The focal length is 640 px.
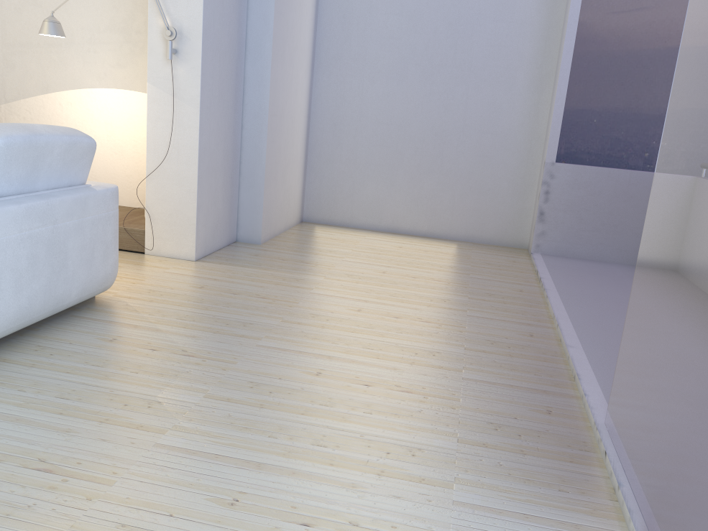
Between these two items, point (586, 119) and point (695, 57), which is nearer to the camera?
point (695, 57)

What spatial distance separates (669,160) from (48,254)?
234 cm

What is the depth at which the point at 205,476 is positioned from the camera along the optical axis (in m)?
1.79

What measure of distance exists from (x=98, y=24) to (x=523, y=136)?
3424mm

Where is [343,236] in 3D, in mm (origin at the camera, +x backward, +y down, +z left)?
(-5346, -241, 85)

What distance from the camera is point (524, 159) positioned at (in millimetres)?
5391

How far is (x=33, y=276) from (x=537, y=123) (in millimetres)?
4124

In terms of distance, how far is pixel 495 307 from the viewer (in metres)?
3.69

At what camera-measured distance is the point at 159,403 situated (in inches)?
85.9

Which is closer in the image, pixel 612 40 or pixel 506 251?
pixel 506 251

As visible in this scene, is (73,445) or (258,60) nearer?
(73,445)

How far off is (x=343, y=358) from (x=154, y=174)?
2029mm

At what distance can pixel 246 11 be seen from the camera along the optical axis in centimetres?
439

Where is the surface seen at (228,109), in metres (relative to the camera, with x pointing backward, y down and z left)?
(-4.31, -1.06, 0.85)

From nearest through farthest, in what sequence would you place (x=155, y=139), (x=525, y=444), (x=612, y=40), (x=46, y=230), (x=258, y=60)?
(x=525, y=444)
(x=46, y=230)
(x=155, y=139)
(x=258, y=60)
(x=612, y=40)

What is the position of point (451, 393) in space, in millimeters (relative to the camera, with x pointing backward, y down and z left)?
(-2481, 498, -380)

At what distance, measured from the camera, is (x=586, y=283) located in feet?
14.2

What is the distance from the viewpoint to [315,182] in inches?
228

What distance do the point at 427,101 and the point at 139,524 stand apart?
4.53m

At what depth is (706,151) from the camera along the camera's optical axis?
161 cm

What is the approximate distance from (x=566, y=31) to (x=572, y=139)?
4.51 metres

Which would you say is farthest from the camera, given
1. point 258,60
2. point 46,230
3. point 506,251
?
point 506,251

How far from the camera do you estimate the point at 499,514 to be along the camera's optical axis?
5.70 ft
